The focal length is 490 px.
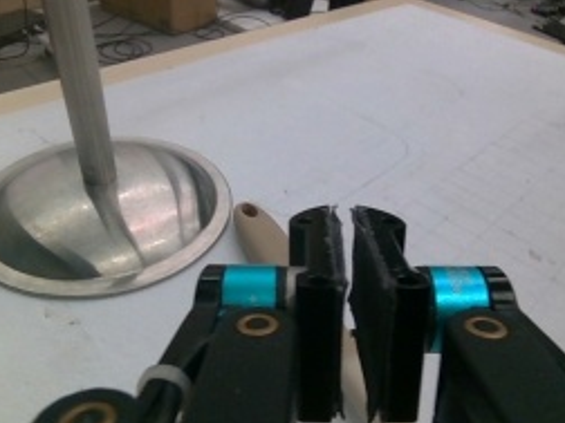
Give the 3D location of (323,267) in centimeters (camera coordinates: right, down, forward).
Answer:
(0.7, 0.9, 7.9)

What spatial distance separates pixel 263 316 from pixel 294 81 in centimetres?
40.5

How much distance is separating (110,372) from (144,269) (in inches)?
2.32

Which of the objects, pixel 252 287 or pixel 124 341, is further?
pixel 124 341

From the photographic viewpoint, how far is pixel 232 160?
1.121 ft

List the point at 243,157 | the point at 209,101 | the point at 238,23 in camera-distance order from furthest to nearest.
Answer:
1. the point at 238,23
2. the point at 209,101
3. the point at 243,157

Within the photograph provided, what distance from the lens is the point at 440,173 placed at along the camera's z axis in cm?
34.7

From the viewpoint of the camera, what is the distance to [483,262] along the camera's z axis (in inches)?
10.89

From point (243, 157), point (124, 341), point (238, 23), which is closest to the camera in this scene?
point (124, 341)

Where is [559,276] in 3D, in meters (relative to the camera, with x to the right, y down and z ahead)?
(0.159, 0.037, 0.273)

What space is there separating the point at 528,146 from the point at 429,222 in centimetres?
14.9

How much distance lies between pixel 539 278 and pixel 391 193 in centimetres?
10.4

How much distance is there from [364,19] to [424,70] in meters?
0.152

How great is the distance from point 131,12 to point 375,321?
98.05 inches

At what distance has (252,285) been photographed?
3.16 inches

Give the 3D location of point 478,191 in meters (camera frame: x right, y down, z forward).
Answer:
(0.136, -0.014, 0.334)

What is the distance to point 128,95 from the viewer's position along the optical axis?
0.406 metres

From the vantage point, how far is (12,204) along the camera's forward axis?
277 millimetres

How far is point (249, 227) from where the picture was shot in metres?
0.266

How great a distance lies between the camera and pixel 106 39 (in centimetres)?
210.4

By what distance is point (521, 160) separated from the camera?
0.371 metres

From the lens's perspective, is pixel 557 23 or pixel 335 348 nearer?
pixel 335 348

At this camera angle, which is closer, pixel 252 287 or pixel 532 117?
pixel 252 287
